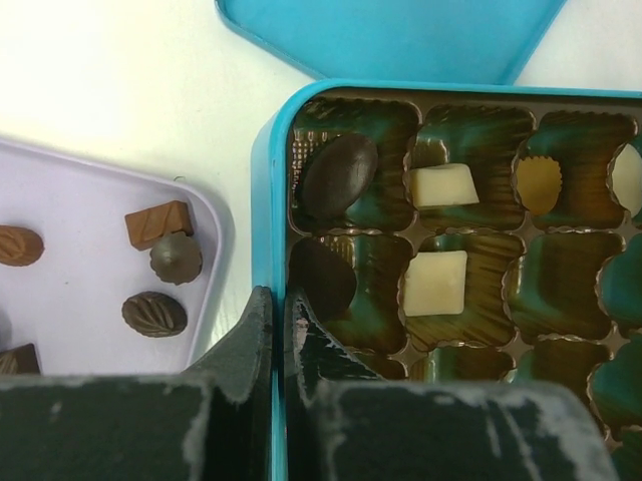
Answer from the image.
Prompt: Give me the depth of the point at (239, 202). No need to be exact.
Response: 257 millimetres.

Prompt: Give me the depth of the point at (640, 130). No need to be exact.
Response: 183 millimetres.

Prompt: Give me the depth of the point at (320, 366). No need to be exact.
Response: 82 millimetres.

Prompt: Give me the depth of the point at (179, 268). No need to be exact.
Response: 228 millimetres.

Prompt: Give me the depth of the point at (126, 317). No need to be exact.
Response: 232 millimetres.

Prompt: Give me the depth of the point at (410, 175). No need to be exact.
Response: 183 millimetres.

